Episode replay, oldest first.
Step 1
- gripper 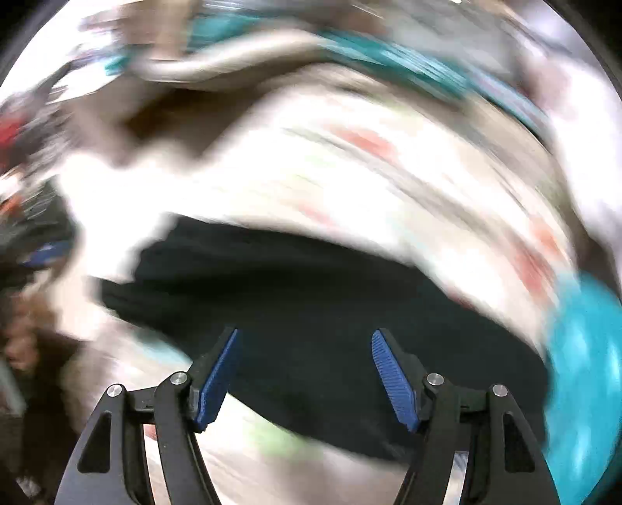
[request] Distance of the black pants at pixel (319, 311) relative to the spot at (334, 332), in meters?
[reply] 0.024 m
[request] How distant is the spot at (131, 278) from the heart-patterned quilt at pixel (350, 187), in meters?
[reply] 0.290 m
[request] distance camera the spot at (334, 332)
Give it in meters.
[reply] 0.213 m
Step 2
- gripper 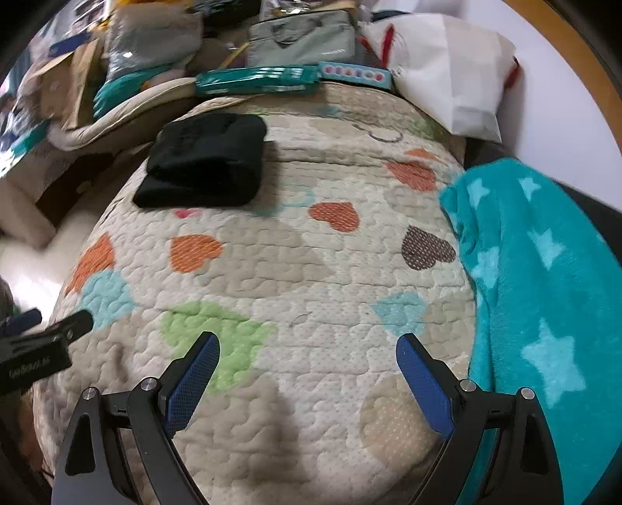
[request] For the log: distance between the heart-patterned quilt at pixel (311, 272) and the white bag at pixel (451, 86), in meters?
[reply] 0.533 m
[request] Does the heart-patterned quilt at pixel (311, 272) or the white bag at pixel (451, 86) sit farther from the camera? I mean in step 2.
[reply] The white bag
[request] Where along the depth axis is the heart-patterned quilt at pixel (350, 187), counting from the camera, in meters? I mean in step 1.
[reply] 0.289 m
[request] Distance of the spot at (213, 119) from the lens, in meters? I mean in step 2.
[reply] 0.301 m
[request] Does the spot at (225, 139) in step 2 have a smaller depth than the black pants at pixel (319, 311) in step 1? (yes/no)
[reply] No
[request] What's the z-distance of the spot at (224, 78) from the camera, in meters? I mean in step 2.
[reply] 0.457 m
